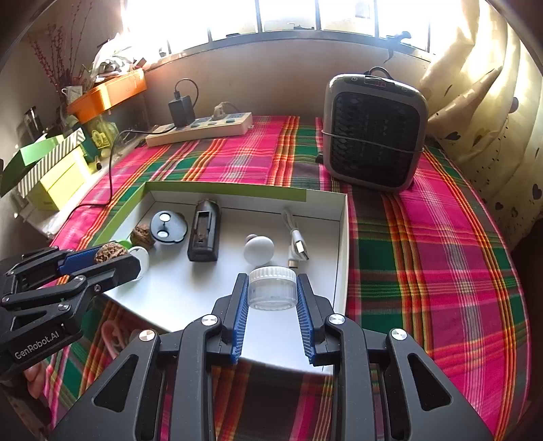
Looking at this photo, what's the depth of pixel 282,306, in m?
Its depth is about 0.104 metres.
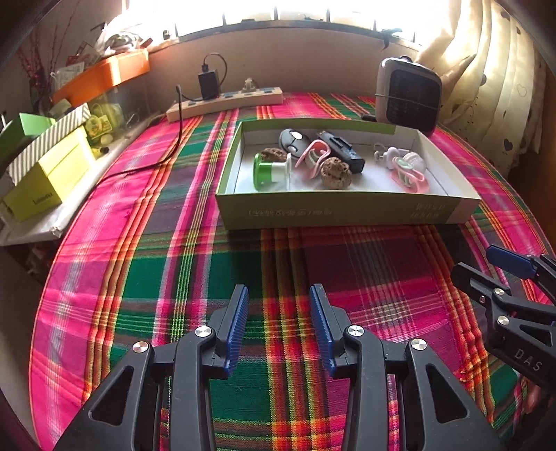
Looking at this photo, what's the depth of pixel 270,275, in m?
Its depth is about 0.140 metres.
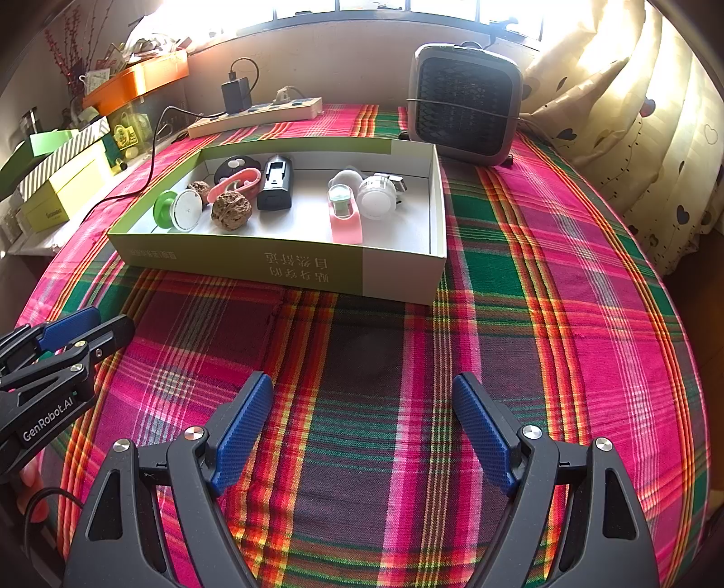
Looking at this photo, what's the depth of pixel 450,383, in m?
Its depth is about 0.120 metres.
